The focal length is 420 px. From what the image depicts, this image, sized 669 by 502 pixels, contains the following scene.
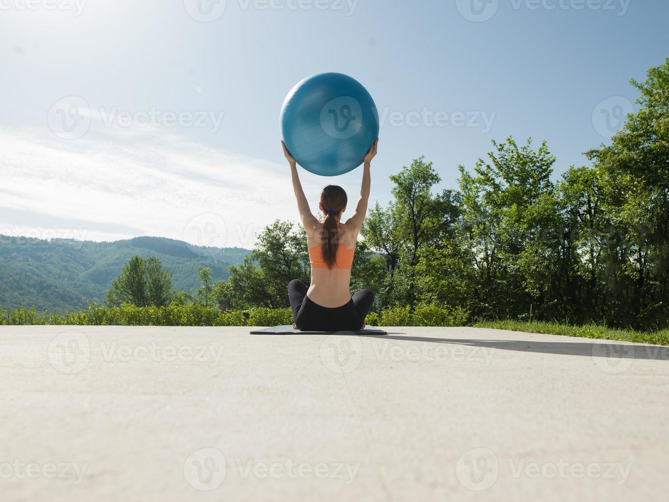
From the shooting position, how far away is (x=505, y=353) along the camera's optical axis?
3418mm

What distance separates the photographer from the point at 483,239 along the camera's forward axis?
779 inches

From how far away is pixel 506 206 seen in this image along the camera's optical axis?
23.6 meters

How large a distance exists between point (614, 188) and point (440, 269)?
8350mm

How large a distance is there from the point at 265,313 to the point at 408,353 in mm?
6389

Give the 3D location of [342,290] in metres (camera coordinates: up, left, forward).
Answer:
(-0.46, -0.09, 4.90)

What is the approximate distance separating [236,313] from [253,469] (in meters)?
8.82

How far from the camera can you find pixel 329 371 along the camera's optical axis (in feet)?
7.89

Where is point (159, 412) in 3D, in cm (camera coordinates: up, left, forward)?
(-61, 66, 159)

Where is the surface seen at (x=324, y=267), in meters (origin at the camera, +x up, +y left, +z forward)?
(-0.19, 0.12, 4.78)

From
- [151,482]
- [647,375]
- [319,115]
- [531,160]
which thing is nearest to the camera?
[151,482]

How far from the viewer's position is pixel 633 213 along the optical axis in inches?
598

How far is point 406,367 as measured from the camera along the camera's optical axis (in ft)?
8.59

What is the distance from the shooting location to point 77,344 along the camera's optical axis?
3.68m

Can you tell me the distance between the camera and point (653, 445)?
4.32 feet

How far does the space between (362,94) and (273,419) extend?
4.25 metres

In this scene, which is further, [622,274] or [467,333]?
[622,274]

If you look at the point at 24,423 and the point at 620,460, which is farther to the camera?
the point at 24,423

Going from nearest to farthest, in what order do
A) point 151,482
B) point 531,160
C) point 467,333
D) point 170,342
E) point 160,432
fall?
point 151,482, point 160,432, point 170,342, point 467,333, point 531,160

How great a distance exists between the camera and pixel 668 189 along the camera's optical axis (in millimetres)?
15781

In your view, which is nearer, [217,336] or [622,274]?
[217,336]

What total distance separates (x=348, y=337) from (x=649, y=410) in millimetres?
3039

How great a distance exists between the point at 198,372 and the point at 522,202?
77.8 feet
